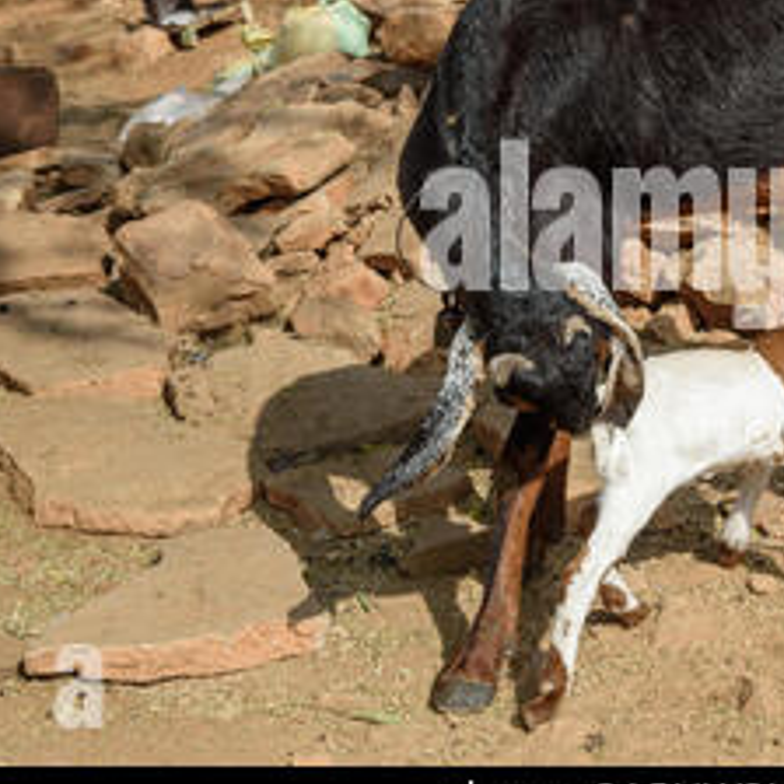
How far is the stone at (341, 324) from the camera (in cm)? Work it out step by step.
Opposite edges: (288, 312), (384, 344)
Actual size ~ 37.7 cm
Size in the image = sqrt((384 - 288)**2 + (344 - 312)**2) = 101 px
Focal length ~ 1540 px
Depth = focal length * actual size / size in the image = 1540 * 37.7 / 101 = 574.8 cm
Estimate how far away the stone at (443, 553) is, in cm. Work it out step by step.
Opposite edges: (395, 558), (491, 548)
Actual size ~ 27.2 cm
Size in the image = sqrt((491 - 395)**2 + (558 - 548)**2) = 97 px
Depth = focal length * actual size / size in the image = 1540 * 27.2 / 97 = 431.8 cm
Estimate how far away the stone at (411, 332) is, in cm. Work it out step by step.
Opposite edges: (416, 282), (401, 371)
Actual size ~ 33.8 cm
Size in the image = sqrt((416 - 401)**2 + (371 - 282)**2) = 90 px
Depth = focal length * actual size / size in the image = 1540 * 33.8 / 90 = 578.4 cm
